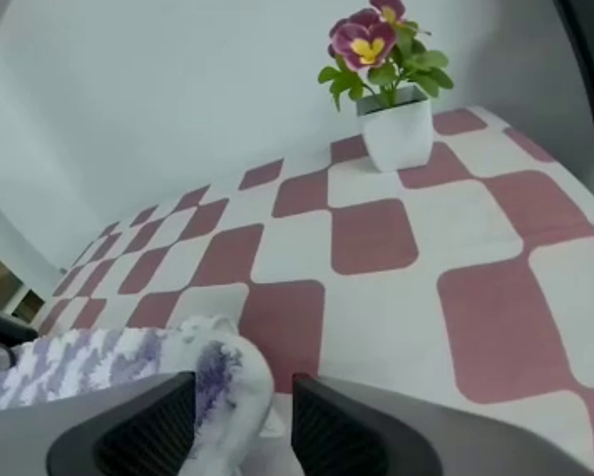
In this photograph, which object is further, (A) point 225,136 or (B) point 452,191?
(A) point 225,136

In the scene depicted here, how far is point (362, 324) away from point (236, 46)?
0.398m

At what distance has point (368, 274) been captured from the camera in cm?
17.8

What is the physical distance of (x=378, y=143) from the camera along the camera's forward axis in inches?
9.29

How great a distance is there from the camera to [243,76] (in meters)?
0.348

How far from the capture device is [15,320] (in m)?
0.185

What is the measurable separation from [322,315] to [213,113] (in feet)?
1.236

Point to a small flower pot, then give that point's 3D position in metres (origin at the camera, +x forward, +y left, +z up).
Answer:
(395, 113), at (0.212, -0.090, 0.109)

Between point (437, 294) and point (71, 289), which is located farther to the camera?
point (71, 289)

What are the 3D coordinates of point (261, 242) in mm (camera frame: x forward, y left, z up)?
(247, 34, -4)

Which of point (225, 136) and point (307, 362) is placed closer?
point (307, 362)

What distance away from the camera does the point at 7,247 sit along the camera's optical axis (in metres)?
0.425

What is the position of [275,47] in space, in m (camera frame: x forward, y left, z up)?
(0.322, 0.020, 0.277)

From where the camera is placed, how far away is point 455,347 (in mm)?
122

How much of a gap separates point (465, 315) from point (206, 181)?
0.444 metres

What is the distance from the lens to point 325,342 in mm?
149

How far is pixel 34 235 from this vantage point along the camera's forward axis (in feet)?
1.296

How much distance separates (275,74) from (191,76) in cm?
13.6
